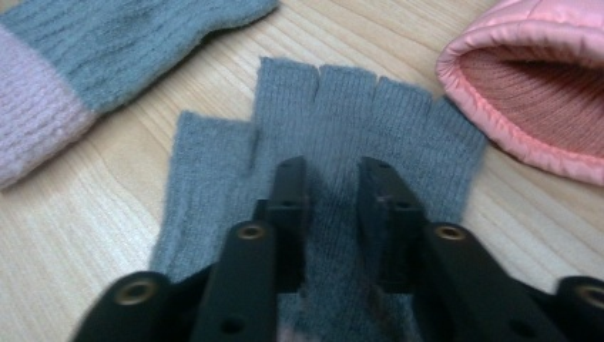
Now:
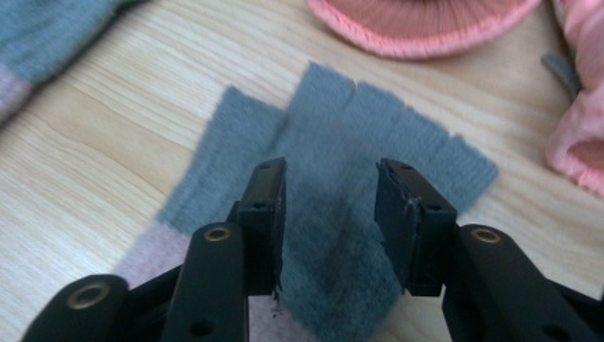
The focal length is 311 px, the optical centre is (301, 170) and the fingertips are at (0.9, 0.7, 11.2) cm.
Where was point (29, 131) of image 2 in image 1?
[83, 164]
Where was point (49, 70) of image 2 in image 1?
[117, 100]
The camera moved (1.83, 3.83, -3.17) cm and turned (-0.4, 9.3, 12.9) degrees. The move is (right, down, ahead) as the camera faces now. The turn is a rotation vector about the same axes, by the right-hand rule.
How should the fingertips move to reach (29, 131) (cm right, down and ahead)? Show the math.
In image 1: (83, 164)
Lens distortion: small
With the camera's turn undone = (83, 164) rotated by (0.4, -9.3, -12.9) degrees = (3, 223)
Parallax in y = 223 - 131 = 92 px
Pixels from centre = 223 - 170 = 53 px
Depth = (focal length * move down - pixels from centre * move ahead) / parallax = (311 * 3.83 - 53 * (-3.17)) / 92 = (1191.13 - (-168.01)) / 92 = 1359.14 / 92 = 14.8 cm
Right of the camera: about -13.1 cm
Down from the camera: about -1.9 cm
From the fingertips = (right, down, depth) - fingertips = (-13.1, -1.9, 14.8) - (0.9, 0.7, 11.2) = (-14.0, -2.6, 3.6) cm
Between the fingers? no
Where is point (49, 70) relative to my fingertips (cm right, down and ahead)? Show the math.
In image 1: (117, 100)
Lens distortion: small
With the camera's turn undone = (117, 100) rotated by (0.4, -9.3, -12.9) degrees = (28, 143)
Parallax in y = 143 - 70 = 73 px
Pixels from centre = 143 - 170 = -27 px
Depth = (focal length * move down - pixels from centre * move ahead) / parallax = (311 * 3.83 - (-27) * (-3.17)) / 73 = (1191.13 - 85.59) / 73 = 1105.54 / 73 = 15.1 cm
Right of the camera: about -12.4 cm
Down from the camera: about -4.9 cm
From the fingertips = (right, down, depth) - fingertips = (-12.4, -4.9, 15.1) - (0.9, 0.7, 11.2) = (-13.3, -5.6, 3.9) cm
Between the fingers? no
